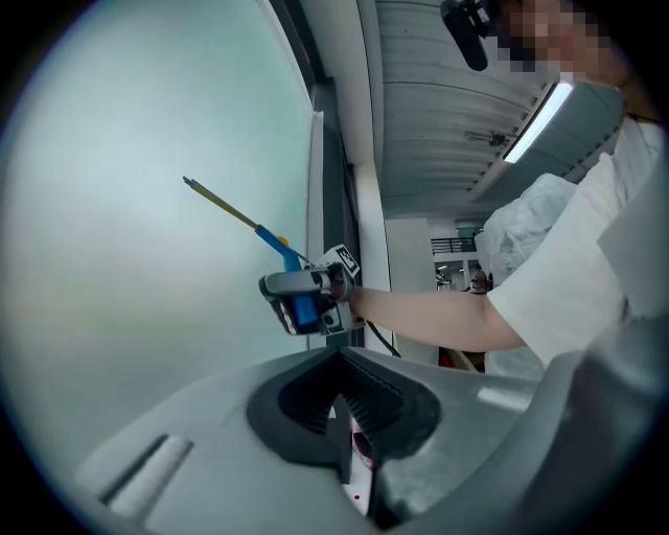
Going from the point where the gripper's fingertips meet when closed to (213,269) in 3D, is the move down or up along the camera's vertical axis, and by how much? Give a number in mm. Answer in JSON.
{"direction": "up", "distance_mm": 52}

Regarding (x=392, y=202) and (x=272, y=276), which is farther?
(x=392, y=202)

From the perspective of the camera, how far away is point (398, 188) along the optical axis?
8.011ft

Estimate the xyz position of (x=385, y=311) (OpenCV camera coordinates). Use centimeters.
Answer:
(9.2, 8.4, 28.6)

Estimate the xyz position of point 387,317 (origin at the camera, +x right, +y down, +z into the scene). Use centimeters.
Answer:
(9.6, 9.4, 28.3)

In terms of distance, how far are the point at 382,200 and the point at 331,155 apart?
100.04 inches

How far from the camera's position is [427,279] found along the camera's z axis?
1.302 m

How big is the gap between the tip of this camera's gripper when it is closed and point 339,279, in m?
0.166

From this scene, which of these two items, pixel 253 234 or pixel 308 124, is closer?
pixel 253 234

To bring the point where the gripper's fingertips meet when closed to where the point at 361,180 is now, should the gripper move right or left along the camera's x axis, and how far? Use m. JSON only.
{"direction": "right", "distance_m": 0.261}

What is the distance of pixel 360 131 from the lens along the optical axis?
118.0 cm

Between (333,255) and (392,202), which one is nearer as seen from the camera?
(333,255)

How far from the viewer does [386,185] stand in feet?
7.823

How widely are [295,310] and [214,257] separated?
13.4 centimetres

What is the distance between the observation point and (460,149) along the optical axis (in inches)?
57.57

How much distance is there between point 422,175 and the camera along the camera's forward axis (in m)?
2.069

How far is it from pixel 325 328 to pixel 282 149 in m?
0.440

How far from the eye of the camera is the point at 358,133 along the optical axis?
120.3cm

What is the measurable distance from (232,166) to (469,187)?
3559 mm

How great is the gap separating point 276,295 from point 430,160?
2591mm

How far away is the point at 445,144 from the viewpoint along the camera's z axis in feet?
4.735

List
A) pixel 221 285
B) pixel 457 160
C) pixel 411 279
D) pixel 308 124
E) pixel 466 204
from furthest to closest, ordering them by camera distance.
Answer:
1. pixel 466 204
2. pixel 457 160
3. pixel 411 279
4. pixel 308 124
5. pixel 221 285

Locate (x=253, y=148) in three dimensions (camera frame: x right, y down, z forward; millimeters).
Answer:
(-158, -226, 237)

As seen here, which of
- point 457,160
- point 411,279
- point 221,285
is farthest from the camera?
point 457,160

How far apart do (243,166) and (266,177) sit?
70 mm

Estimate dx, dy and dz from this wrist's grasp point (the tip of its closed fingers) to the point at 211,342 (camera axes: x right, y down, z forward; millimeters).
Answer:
(-164, 40, 46)

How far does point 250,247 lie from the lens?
245 millimetres
